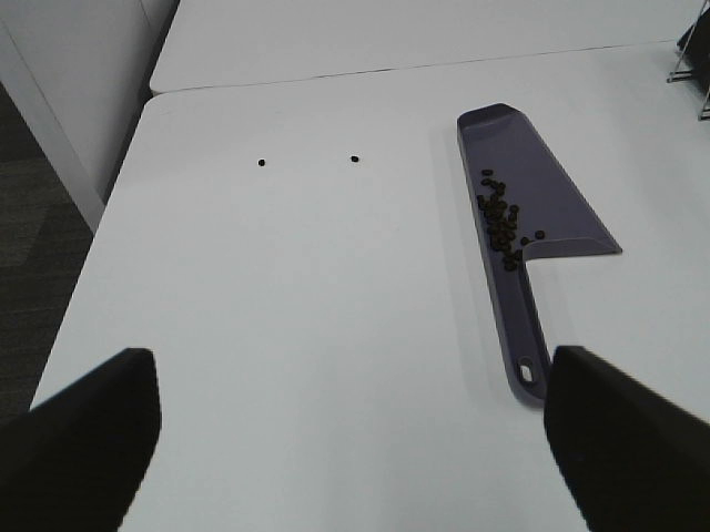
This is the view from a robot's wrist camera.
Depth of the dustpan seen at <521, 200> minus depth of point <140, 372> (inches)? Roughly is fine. ~16 in.
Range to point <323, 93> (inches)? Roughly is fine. ~26 in.
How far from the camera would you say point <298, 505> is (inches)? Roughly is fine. ~14 in.
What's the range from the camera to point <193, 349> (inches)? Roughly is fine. ~17 in.
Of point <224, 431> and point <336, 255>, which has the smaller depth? Point <224, 431>.
